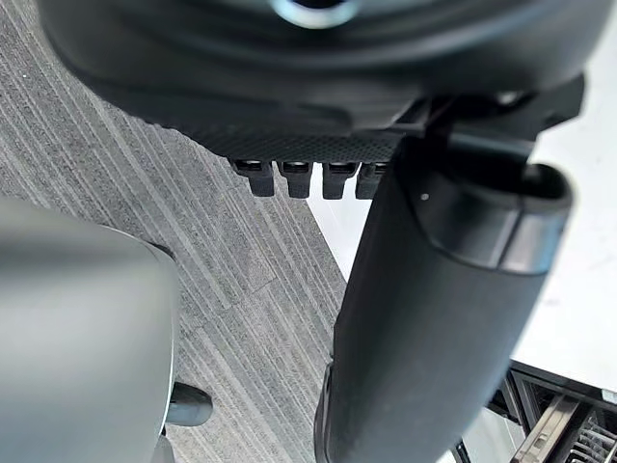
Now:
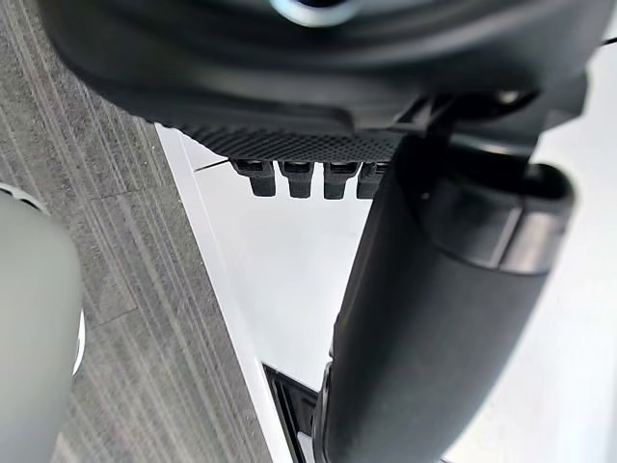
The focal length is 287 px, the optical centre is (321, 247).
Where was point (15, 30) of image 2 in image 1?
hidden
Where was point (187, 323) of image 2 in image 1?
[317, 289]
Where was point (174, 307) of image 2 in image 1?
[304, 275]
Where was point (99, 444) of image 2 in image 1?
[267, 392]
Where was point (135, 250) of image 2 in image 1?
[267, 228]
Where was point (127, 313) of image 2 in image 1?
[270, 283]
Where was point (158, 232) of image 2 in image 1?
[281, 210]
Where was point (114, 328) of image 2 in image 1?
[262, 295]
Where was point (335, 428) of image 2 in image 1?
on the gripper
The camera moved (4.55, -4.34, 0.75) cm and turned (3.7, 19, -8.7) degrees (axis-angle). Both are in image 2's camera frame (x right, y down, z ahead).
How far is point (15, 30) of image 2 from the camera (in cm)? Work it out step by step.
Same point in image 1: hidden, so can't triangulate
Depth ≈ 43.5 cm
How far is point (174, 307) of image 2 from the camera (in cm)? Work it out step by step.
Same point in image 1: (304, 275)
Lens distortion: small
With the camera's turn undone = (304, 275) rotated by (-3.7, -19, 8.7) degrees = (196, 286)
Shift in x = 196 − 174 = 22 px
Pixels from centre = 196 − 321 = -125 px
Depth = (focal length × move right − pixels from centre × move ahead) ÷ shift = (287 × 4.55 − (-125) × 0.75) ÷ 22 = (1305.85 − (-93.75)) ÷ 22 = 1399.6 ÷ 22 = 63.6 cm
